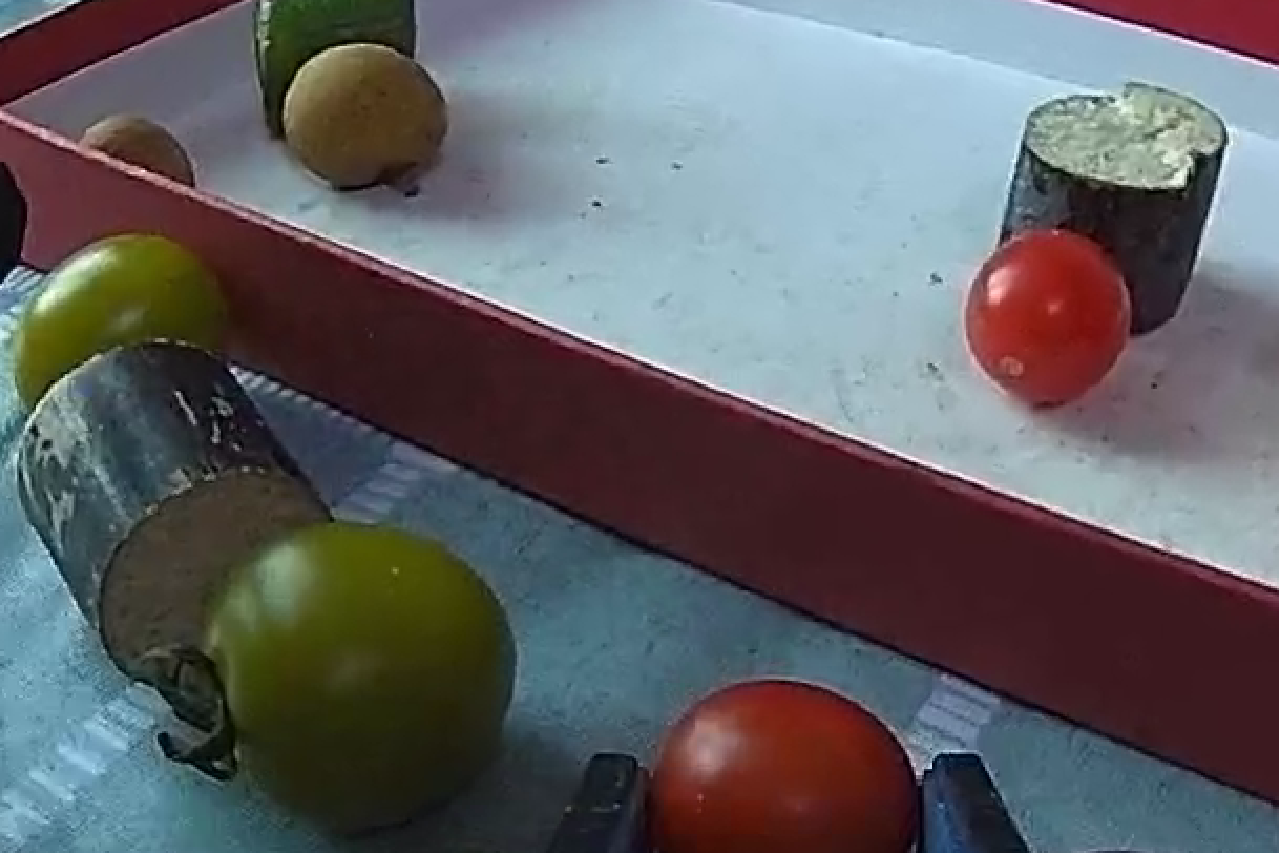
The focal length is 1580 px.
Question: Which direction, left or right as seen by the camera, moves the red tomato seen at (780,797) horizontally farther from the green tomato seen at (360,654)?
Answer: right

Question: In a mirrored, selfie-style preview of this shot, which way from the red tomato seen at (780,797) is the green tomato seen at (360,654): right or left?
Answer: right

